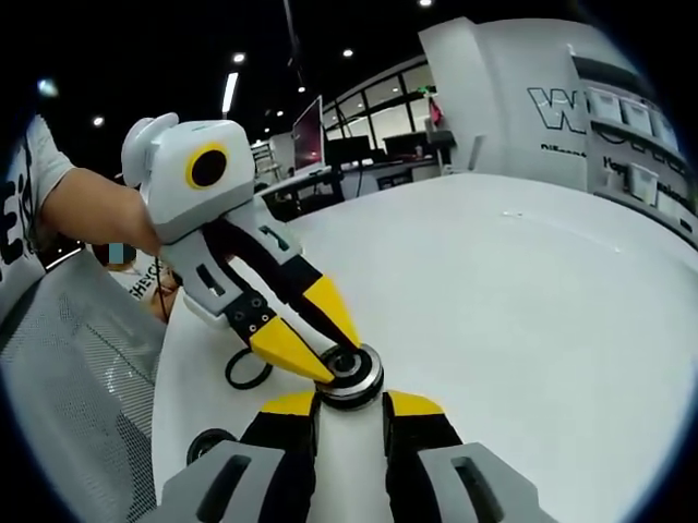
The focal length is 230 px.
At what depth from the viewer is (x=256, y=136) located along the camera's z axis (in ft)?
12.757

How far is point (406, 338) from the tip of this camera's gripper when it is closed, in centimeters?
5.6

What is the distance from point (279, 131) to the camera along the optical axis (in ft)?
13.327

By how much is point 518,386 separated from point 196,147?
0.233m

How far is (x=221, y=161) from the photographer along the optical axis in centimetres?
10.9

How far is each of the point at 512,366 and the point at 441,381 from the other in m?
0.050

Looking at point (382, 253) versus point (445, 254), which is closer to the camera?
point (445, 254)

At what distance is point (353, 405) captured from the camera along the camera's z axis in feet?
0.385

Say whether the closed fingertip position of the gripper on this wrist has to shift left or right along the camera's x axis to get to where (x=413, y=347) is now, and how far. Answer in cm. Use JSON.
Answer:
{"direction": "right", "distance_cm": 4.1}

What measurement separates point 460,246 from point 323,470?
0.918ft

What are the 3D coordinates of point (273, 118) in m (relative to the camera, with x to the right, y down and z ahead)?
(-1.490, -3.079, 3.458)

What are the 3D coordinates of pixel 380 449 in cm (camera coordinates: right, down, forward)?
(1.5, 8.9, 9.6)

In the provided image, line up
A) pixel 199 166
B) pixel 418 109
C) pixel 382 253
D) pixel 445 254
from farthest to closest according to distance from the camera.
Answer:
1. pixel 418 109
2. pixel 382 253
3. pixel 445 254
4. pixel 199 166

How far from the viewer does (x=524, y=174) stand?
1.370 m

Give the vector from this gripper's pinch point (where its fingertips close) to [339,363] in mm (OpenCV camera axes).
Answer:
(-11, -12, 4)

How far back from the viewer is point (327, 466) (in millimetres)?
91

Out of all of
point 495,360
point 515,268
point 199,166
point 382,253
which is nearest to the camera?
point 199,166

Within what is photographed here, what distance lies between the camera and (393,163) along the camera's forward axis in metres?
1.868

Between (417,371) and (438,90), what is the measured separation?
261.3 centimetres

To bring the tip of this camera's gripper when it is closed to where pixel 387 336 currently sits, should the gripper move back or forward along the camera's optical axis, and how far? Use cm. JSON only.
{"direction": "forward", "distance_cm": 4.5}

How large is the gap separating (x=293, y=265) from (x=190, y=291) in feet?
0.216

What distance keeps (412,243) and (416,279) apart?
0.309 ft

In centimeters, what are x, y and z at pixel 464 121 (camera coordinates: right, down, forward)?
(107.2, -149.5, 162.1)

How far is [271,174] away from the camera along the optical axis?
143.52 inches

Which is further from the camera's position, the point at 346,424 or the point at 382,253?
the point at 382,253

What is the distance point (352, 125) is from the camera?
362.2cm

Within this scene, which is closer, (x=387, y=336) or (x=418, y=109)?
(x=387, y=336)
